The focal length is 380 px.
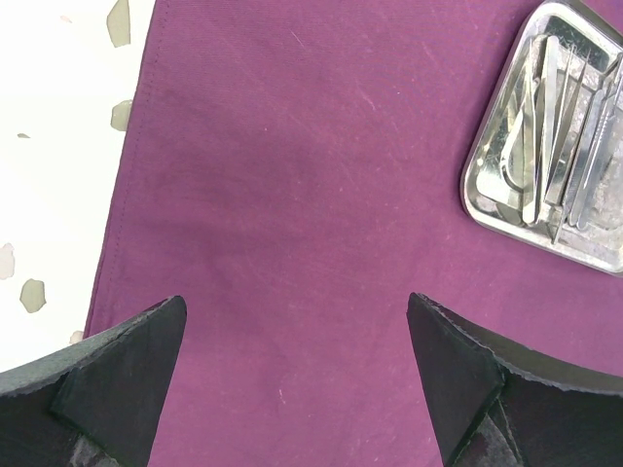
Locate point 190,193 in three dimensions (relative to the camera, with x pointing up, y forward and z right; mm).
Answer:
(25, 218, -73)

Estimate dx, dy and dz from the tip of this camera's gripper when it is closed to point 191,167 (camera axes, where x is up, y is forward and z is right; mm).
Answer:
(63, 66, -64)

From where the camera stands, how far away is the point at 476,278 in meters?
0.307

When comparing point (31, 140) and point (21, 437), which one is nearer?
point (21, 437)

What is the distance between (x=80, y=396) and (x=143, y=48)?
17.7 centimetres

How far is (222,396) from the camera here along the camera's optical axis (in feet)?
0.865

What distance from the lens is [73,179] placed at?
0.652 ft

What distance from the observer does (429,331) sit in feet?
0.400

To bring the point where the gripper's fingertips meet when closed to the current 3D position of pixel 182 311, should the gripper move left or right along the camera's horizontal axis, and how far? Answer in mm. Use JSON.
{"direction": "left", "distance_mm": 44}

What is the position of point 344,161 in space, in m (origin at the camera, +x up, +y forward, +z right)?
(0.048, 0.243, 0.017)

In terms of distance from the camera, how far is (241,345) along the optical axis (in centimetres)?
25.7

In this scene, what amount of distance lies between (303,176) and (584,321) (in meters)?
0.330

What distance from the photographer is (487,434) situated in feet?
0.274

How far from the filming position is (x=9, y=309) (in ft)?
0.676

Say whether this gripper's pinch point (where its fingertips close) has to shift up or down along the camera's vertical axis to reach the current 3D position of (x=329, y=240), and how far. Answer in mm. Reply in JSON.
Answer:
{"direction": "up", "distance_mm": 22}

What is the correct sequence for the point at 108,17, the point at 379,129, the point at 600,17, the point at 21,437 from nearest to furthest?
the point at 21,437 < the point at 108,17 < the point at 379,129 < the point at 600,17

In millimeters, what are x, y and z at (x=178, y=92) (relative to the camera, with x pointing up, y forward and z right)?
(77, 202, -75)

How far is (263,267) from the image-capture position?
245mm

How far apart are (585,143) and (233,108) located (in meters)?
0.283

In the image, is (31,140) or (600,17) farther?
(600,17)

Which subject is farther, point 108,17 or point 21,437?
point 108,17

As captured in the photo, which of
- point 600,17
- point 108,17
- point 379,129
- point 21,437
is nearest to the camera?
point 21,437

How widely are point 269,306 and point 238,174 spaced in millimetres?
91

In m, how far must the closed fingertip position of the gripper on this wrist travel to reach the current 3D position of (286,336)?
0.127

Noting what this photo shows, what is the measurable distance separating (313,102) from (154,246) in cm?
12.7

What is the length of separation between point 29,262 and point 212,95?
0.440 feet

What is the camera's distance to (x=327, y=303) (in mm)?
269
